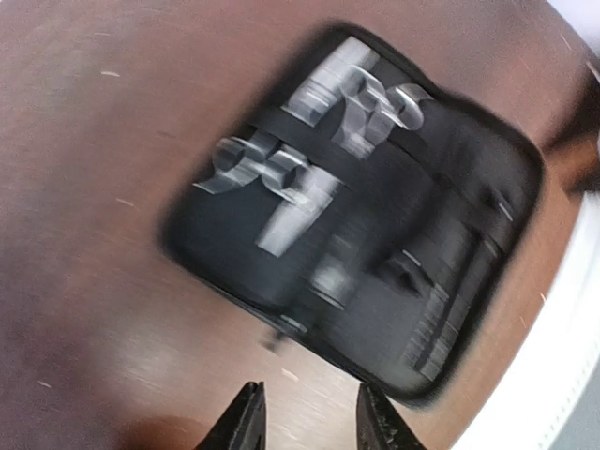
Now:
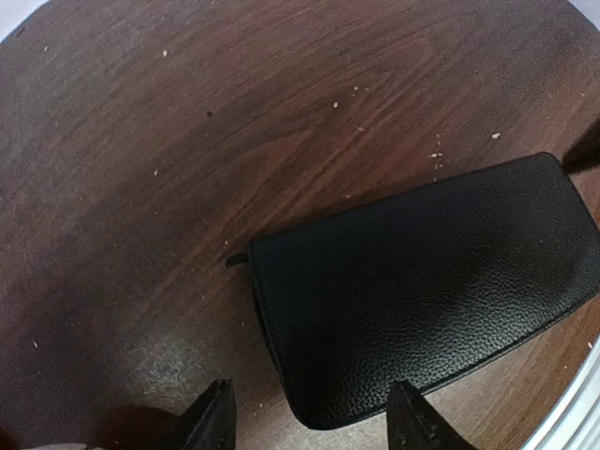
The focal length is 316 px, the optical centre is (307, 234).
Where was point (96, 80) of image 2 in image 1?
[46, 109]
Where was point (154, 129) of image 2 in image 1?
[117, 158]
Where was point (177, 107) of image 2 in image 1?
[136, 132]
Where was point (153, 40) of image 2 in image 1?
[99, 59]
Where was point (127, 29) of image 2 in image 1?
[69, 48]
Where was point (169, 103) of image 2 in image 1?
[127, 128]
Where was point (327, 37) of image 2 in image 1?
[277, 39]
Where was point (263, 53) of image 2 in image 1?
[215, 64]
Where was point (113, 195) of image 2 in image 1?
[90, 231]
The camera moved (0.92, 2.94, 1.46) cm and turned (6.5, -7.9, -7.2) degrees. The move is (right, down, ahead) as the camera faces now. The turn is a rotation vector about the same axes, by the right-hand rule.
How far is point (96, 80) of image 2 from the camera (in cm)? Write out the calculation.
Match in image 1: (46, 109)
Lens distortion: too large to triangulate
Depth by eye ≈ 21.1 cm
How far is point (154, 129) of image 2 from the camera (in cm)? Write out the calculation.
Match in image 1: (117, 158)
Lens distortion: too large to triangulate
Depth by eye ≈ 19.9 cm
